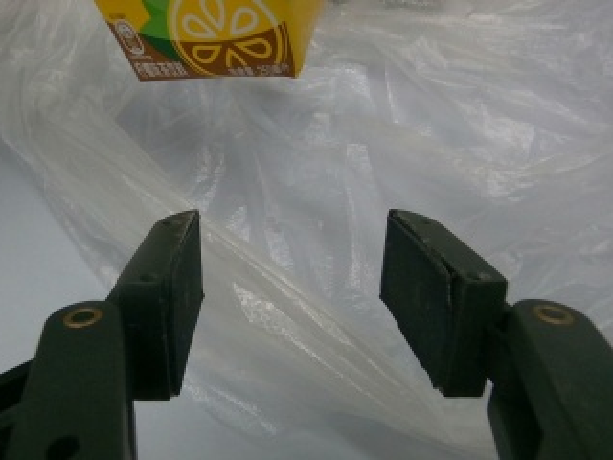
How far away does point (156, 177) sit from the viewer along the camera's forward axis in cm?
18.4

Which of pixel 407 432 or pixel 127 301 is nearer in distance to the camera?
pixel 127 301

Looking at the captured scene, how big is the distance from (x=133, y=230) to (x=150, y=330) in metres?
0.119

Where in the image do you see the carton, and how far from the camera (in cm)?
(209, 35), 12.8 cm

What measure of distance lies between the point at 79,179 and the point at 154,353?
0.518 ft

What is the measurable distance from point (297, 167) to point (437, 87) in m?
0.064

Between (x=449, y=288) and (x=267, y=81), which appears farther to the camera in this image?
(x=267, y=81)

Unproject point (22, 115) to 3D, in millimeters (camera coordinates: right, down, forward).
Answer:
(-161, -65, 220)

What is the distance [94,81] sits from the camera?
0.220 metres

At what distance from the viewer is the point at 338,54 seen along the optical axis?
0.188m

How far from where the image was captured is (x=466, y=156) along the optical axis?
6.18 inches

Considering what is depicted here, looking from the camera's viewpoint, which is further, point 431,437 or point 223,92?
point 223,92

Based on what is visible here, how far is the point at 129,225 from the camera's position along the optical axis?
0.177 metres

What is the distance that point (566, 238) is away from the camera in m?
0.138

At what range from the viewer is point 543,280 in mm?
133

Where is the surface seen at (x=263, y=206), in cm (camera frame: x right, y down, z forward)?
(-1.8, -1.0, 16.7)

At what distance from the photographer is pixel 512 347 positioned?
0.070m

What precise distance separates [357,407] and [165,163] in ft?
0.425
